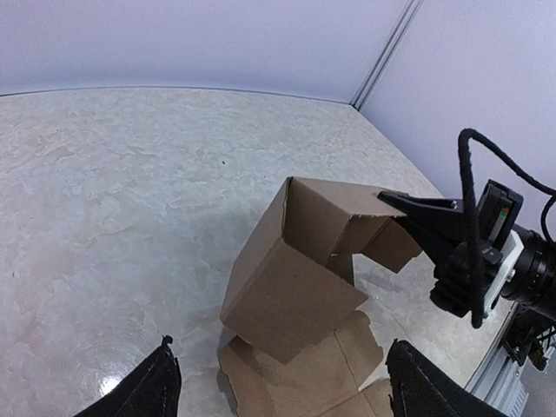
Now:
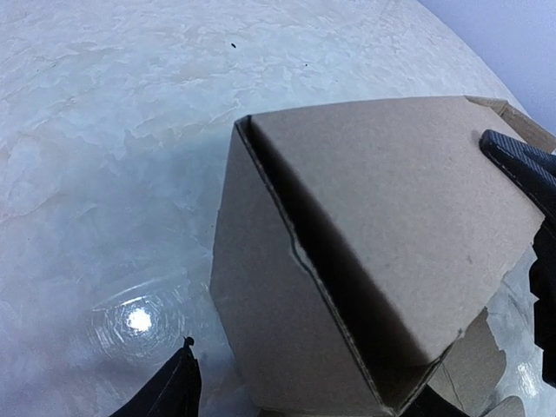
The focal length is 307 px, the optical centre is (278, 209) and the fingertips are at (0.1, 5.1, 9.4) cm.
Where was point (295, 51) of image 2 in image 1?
[260, 167]
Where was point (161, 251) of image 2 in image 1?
[184, 259]
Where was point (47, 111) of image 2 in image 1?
[121, 185]
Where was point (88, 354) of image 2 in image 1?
[142, 298]
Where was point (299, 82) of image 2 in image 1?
[259, 187]
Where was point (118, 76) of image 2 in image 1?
[160, 173]
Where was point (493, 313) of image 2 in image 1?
[374, 321]
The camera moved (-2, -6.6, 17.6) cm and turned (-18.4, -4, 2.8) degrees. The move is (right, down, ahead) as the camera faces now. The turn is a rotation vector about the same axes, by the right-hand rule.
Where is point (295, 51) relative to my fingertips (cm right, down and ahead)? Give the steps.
Match in image 1: (260, 167)
Lens distortion: too large to triangulate
Estimated depth ≈ 25.9 cm
Right of the camera ≈ 1.6 cm
Down from the camera ≈ -14.6 cm
Offset = (right, down, depth) − fingertips = (1.6, -14.6, 25.9) − (0.1, 5.1, 9.4) = (1.5, -19.7, 16.5) cm
Is that point where the fingertips would close? no
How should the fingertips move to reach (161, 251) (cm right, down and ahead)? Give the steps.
Match in image 1: (184, 259)
Lens distortion: small
Without the rotation = (184, 259) rotated by (18.4, 4, -2.8) degrees = (207, 163)
Disparity in y = 163 − 251 = -88 px
Pixels from centre = 163 − 209 = -46 px
Depth = (focal length × move down − pixels from centre × move ahead) / disparity = (307 × (-6.6) − (-46) × 17.6) / (-88) = (-2026.2 − (-809.6)) / (-88) = -1216.6 / (-88) = 13.8 cm
Right of the camera ≈ -5.6 cm
Down from the camera ≈ 2.0 cm
Offset = (right, down, depth) − fingertips = (-5.6, 2.0, 13.8) − (0.1, 5.1, 9.4) = (-5.7, -3.1, 4.4) cm
Is that point where the fingertips would close? no
